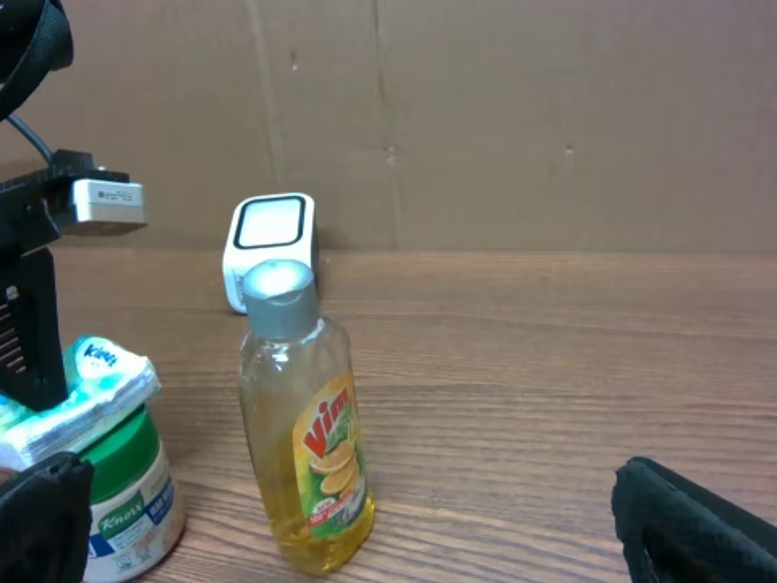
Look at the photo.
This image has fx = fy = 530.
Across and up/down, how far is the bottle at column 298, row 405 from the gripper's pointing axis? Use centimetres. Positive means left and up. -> 2.9, -6.7
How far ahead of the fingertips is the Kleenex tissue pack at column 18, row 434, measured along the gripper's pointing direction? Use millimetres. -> 111
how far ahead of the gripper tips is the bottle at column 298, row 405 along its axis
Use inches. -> 4.4
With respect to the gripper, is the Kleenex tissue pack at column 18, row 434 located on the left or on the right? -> left
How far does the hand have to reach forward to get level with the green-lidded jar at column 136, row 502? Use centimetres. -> 11.9
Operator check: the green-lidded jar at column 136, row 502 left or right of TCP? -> left
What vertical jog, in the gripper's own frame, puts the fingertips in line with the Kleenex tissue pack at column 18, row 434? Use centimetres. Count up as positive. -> -8.4
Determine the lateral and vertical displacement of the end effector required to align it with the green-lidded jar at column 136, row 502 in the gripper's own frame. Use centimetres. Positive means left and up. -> 11.3, -13.2
